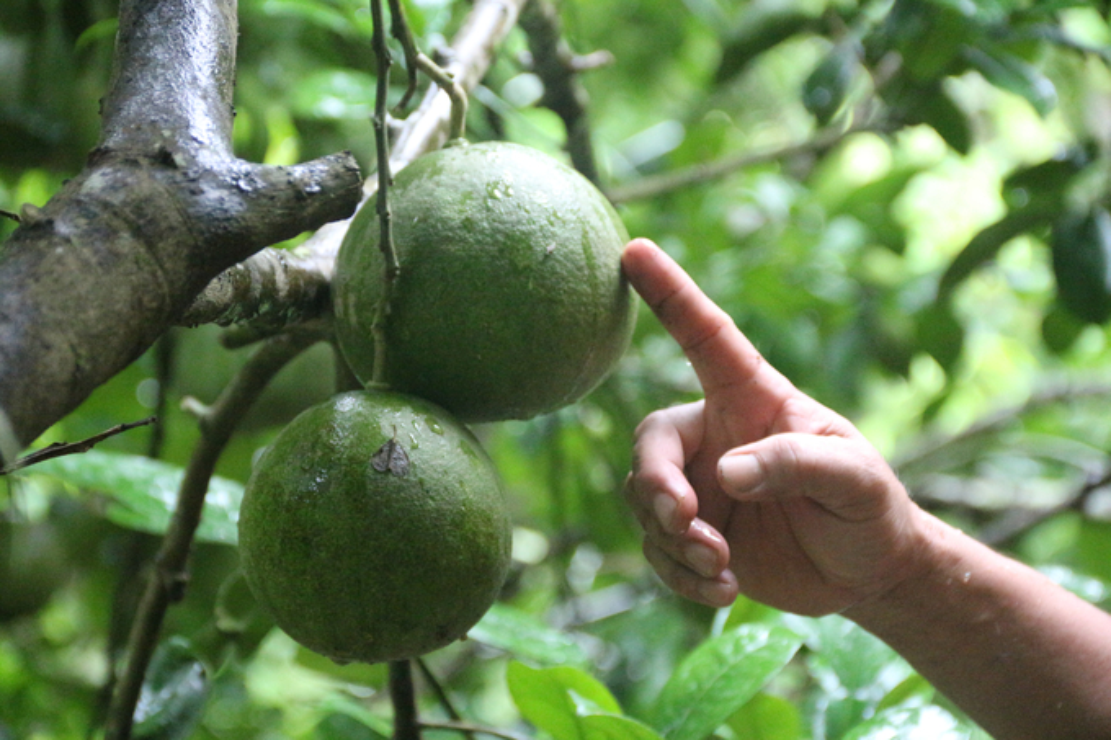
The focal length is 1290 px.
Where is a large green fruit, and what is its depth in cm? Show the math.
Location: (490, 283)
Endpoints: (334, 283), (628, 286)
Size in the image = √((628 - 334)² + (286 - 283)²) = 294 px
True size ≈ 12.5 cm
Depth = focal length × true size / size in the image = 1290 × 12.5 / 294 = 54.8 cm
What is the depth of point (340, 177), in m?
0.472
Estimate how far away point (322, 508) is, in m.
0.511
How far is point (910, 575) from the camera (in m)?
0.669
